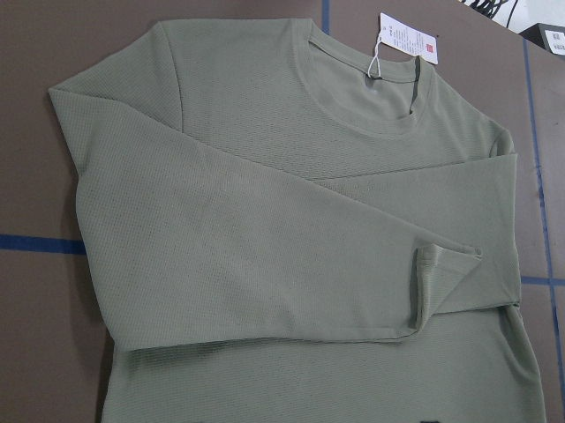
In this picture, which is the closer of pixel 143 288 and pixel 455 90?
pixel 143 288

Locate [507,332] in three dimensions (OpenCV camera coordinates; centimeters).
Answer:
(27.9, 14.8, 51.0)

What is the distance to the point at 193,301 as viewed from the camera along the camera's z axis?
31.9 cm

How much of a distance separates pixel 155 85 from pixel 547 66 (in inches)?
26.98

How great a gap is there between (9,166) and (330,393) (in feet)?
1.04

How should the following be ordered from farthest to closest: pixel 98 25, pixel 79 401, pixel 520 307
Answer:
pixel 520 307
pixel 98 25
pixel 79 401

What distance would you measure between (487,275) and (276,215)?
11.60 inches

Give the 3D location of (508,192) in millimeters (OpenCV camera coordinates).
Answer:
(303, -29, 549)

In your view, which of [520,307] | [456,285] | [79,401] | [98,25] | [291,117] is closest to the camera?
[79,401]

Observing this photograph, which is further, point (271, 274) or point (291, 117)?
point (291, 117)

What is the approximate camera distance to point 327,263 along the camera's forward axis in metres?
0.40

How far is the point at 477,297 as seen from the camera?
19.25 inches

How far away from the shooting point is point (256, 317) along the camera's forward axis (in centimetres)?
34.4

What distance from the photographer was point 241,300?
1.120ft

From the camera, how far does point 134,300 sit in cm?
29.3

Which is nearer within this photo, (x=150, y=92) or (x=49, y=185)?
(x=49, y=185)

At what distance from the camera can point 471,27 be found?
0.61 metres

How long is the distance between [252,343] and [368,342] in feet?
0.41

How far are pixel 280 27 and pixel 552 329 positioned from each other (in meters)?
0.54

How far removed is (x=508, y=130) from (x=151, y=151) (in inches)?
20.66

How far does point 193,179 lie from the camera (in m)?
0.34

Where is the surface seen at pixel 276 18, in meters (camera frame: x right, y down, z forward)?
(-0.006, -0.202, 0.423)

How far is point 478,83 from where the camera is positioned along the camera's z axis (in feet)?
1.93
